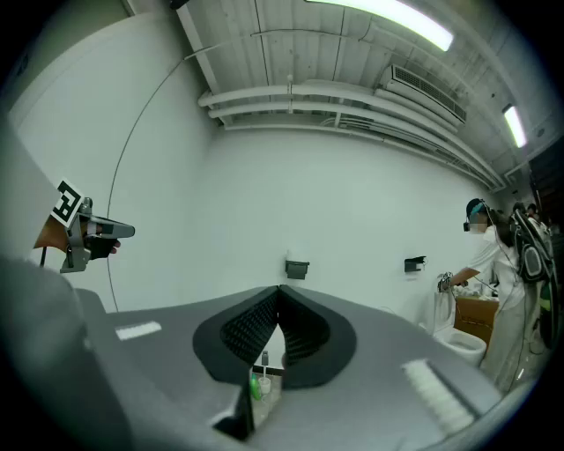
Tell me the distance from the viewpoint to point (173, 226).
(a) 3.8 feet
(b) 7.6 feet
a
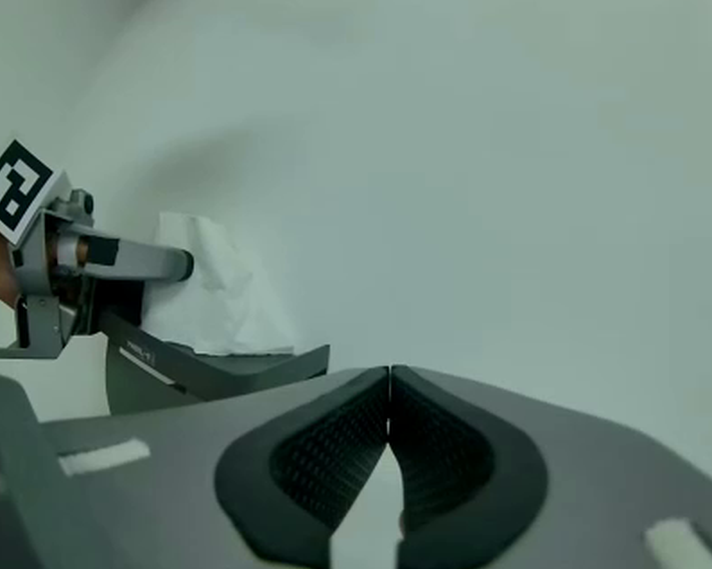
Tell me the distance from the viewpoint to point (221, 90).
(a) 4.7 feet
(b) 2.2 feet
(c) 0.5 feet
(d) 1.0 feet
d
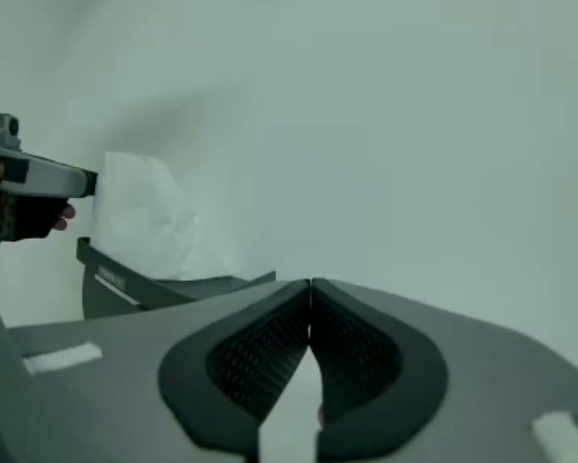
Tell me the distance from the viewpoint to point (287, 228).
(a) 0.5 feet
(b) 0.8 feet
b
